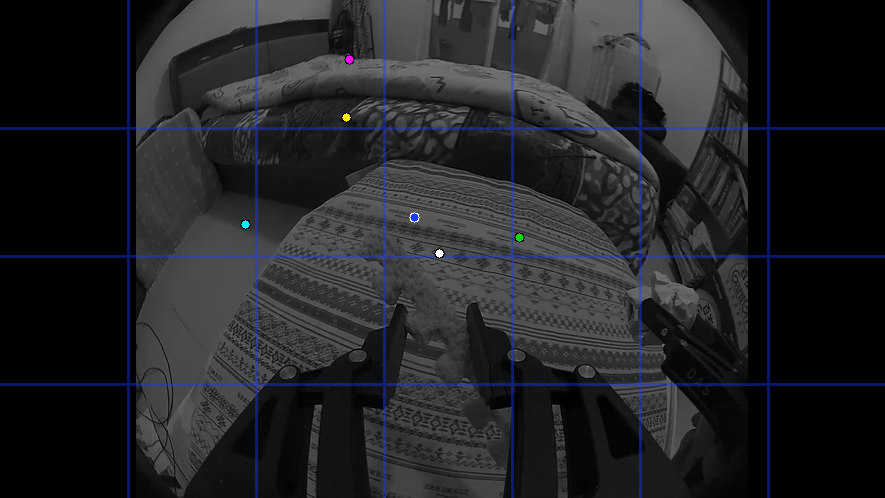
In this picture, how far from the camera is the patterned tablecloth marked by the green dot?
32.0 centimetres

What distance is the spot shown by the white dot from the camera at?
30.0 centimetres

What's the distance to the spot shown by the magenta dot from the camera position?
128.3 centimetres

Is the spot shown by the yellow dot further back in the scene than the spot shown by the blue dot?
yep

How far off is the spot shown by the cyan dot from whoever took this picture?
66.5 centimetres

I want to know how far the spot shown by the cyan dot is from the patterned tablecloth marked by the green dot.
90.9 centimetres

